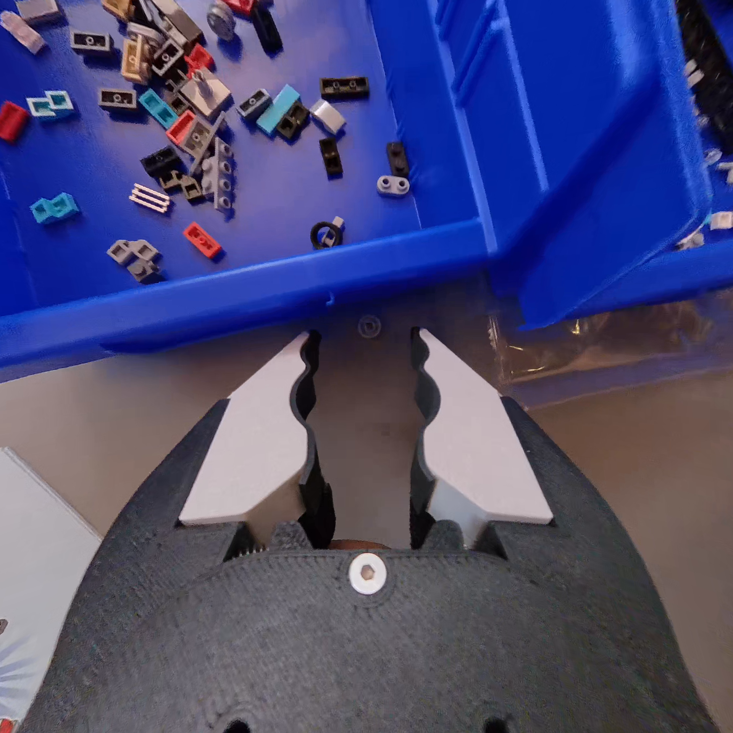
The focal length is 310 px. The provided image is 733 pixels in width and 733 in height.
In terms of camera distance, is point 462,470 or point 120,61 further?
point 120,61

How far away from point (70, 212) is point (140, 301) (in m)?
0.088

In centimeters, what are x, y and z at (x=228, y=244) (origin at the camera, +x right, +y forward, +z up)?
(-6.7, 14.8, 5.9)

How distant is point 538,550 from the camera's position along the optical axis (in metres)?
0.057

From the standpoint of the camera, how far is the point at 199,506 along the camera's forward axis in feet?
0.211

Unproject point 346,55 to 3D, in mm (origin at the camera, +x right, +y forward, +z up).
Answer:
(-10, 152, 153)

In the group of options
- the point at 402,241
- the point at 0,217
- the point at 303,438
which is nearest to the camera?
the point at 303,438

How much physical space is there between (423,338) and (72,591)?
0.200 meters

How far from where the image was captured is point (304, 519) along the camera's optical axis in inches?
5.89

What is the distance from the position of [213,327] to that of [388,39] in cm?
15.5

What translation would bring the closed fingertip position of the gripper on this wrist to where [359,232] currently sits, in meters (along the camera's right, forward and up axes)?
(-0.004, 0.001, 0.051)

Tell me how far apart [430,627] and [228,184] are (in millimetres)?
174

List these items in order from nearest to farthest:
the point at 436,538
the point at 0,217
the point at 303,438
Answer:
the point at 436,538 → the point at 303,438 → the point at 0,217

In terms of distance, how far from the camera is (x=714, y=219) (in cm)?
16.3

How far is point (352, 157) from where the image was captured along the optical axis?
0.153m

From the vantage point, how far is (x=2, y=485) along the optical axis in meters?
0.141

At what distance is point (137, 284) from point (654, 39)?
0.184 m

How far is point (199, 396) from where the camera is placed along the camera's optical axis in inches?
5.88

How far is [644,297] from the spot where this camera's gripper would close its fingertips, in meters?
0.109

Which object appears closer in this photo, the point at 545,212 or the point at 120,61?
the point at 545,212

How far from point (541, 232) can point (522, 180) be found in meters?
0.018

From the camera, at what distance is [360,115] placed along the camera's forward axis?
0.153 metres

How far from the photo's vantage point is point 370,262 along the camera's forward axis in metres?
0.104

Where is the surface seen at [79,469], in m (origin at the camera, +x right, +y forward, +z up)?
(-0.135, 0.145, -0.048)

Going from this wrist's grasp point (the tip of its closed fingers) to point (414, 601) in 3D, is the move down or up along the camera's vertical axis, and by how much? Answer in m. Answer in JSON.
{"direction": "down", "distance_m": 0.052}

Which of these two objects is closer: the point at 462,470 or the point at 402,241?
the point at 462,470

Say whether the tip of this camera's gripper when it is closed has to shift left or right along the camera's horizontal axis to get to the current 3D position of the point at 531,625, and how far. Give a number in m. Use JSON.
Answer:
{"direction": "right", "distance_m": 0.024}
